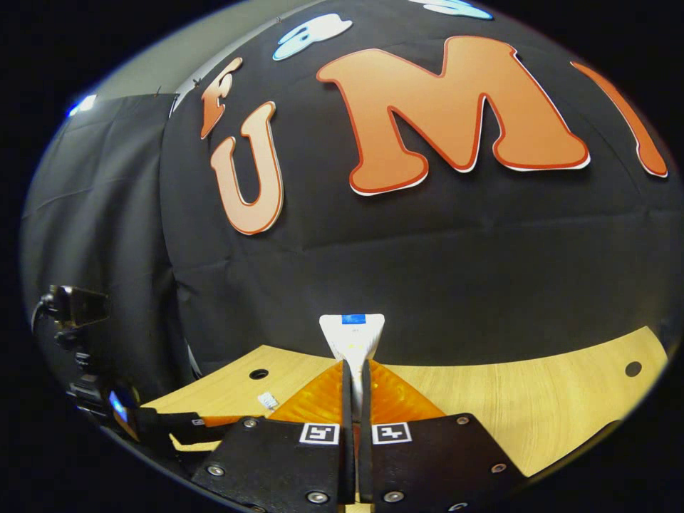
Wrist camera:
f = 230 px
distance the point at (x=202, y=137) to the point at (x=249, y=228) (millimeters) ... 409
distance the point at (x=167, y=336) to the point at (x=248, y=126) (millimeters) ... 779
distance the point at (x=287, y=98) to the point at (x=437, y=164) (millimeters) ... 324
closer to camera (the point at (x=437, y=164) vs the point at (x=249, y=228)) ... point at (x=437, y=164)
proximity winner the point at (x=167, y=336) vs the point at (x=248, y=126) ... point at (x=248, y=126)
